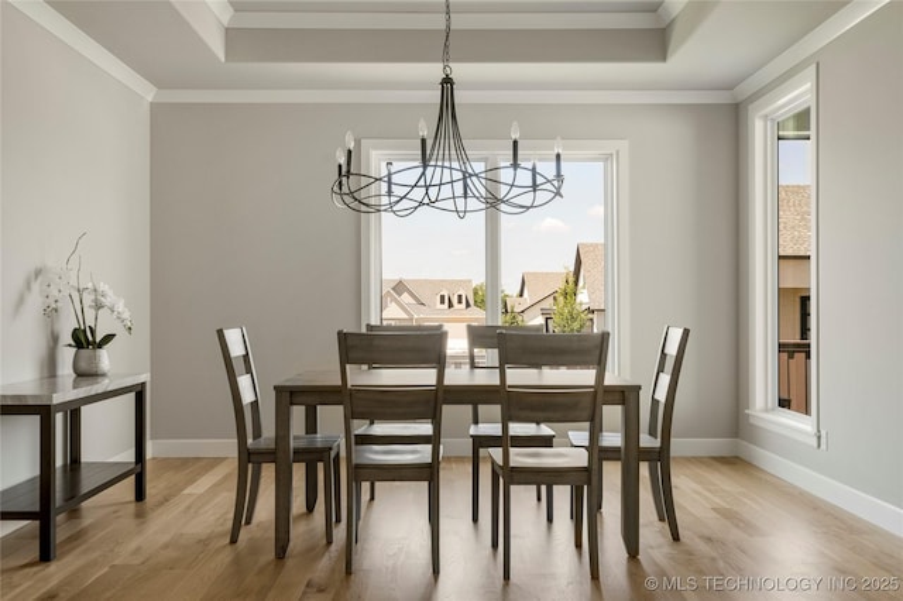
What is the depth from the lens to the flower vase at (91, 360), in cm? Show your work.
Edge pixels: (72, 363), (110, 363)
Actual size across the view ≈ 19.5 cm
Size in pixels = 110 - 72 = 38 px
Focal length ≈ 750 px
Distance from the camera = focal length × actual size / size in pixels = 750 × 19.5 / 38 = 384.9 cm
